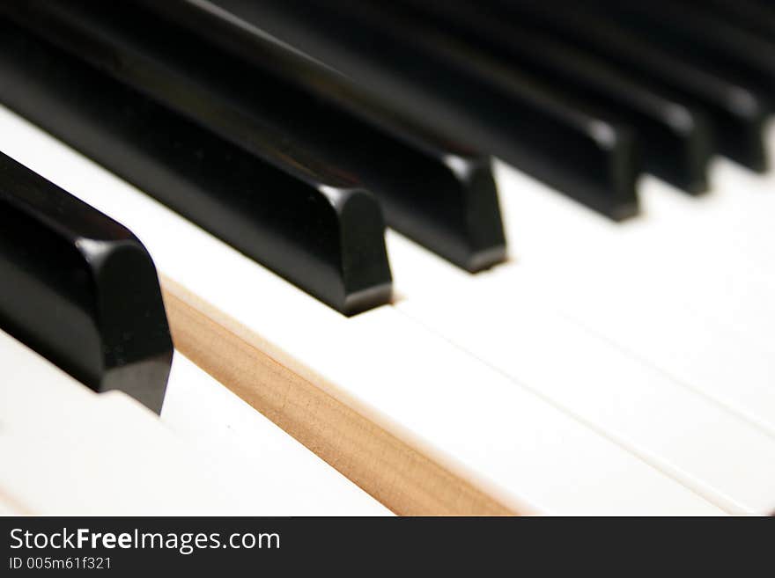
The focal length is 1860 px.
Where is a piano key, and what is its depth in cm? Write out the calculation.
Position in the image: (254, 452)
Endpoints: (168, 391), (390, 514)
Size in pixels = sqrt((390 - 168)^2 + (514 - 391)^2) = 254 px
True size ≈ 2.3 cm
Distance from the camera = focal length * true size / size in pixels = 1860 * 2.3 / 254 = 16.8 cm
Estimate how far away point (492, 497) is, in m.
0.163
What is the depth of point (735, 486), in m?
0.171
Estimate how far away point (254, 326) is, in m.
0.176
